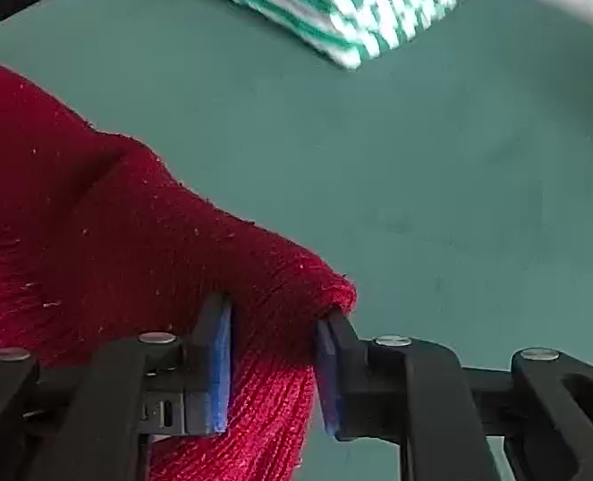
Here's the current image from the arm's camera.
- For this image, determine the depth of the surface at x=376, y=56. A rough figure will do.
- 45 centimeters
- Depth to the surface at x=329, y=261, please. A rough figure will do.
- 34 centimeters
- What depth does the camera see the surface at x=339, y=199 at? A rough figure will do.
- 37 centimeters
- Does the surface at x=174, y=95 fall at a range of less than 20 centimeters from the camera? Yes or no?
- No
- Which one is closer up, the surface at x=193, y=48 or the surface at x=165, y=355?
- The surface at x=165, y=355
